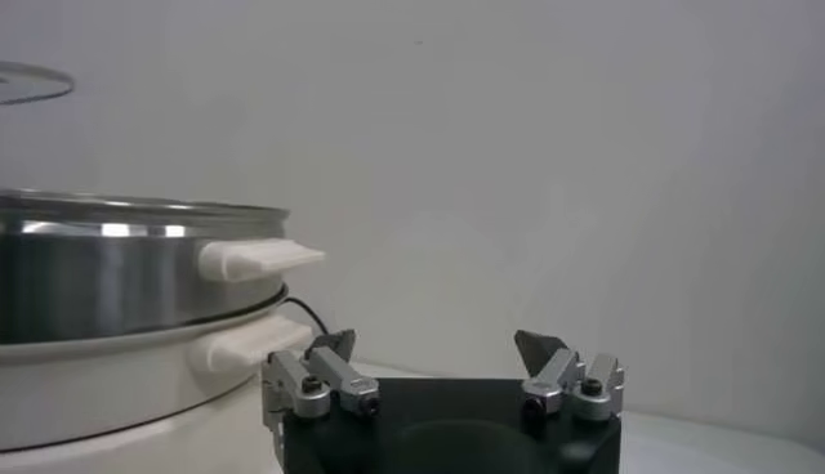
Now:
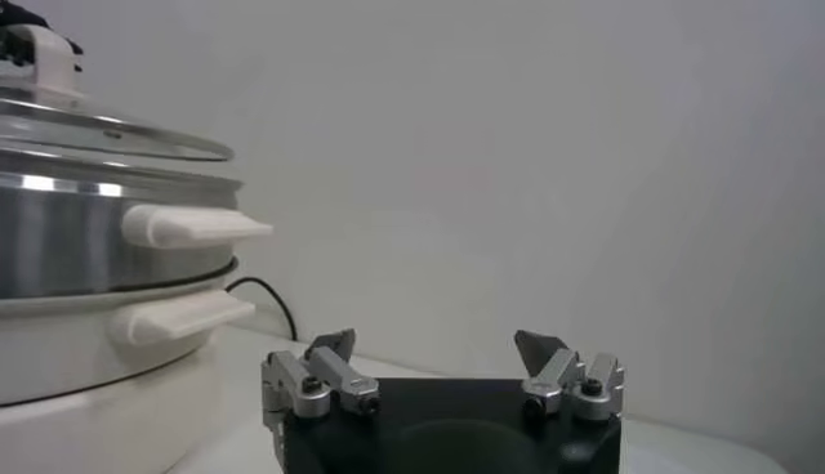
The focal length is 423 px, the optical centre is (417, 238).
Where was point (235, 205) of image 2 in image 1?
[283, 234]
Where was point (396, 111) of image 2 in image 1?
[419, 129]
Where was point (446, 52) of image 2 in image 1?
[465, 69]
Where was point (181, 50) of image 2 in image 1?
[207, 84]
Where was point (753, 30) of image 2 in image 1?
[769, 29]
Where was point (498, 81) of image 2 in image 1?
[517, 94]
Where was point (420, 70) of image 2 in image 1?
[441, 88]
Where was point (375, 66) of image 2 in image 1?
[396, 87]
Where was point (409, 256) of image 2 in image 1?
[440, 269]
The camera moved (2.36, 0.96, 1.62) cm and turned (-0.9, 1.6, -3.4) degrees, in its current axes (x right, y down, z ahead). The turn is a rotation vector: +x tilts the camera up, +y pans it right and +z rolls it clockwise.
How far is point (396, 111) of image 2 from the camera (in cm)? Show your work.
In image 1: (419, 129)
Lens distortion: small
Without the rotation = (419, 129) rotated by (0.9, -1.6, 3.4) degrees = (414, 122)
Shift in x = 414 - 396 = 18 px
Pixels from centre = 414 - 417 = -3 px
Depth = (focal length × move right - pixels from centre × move ahead) / shift = (423 × 2.36 - (-3) × 1.62) / 18 = (998.28 - (-4.86)) / 18 = 1003.14 / 18 = 55.7 cm
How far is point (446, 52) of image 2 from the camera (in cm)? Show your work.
In image 1: (465, 69)
Lens distortion: small
Without the rotation = (465, 69) rotated by (0.9, -1.6, 3.4) degrees = (463, 65)
Shift in x = 463 - 446 = 17 px
Pixels from centre = 463 - 417 = 46 px
Depth = (focal length × move right - pixels from centre × move ahead) / shift = (423 × 2.36 - 46 × 1.62) / 17 = (998.28 - 74.52) / 17 = 923.76 / 17 = 54.3 cm
